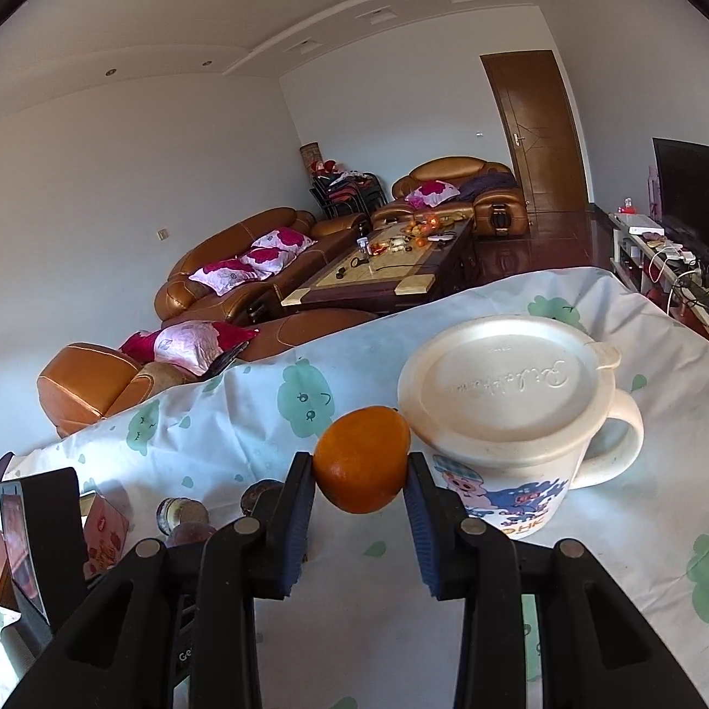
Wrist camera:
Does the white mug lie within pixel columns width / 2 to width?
Yes.
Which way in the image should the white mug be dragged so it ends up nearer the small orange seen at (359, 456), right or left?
Left.
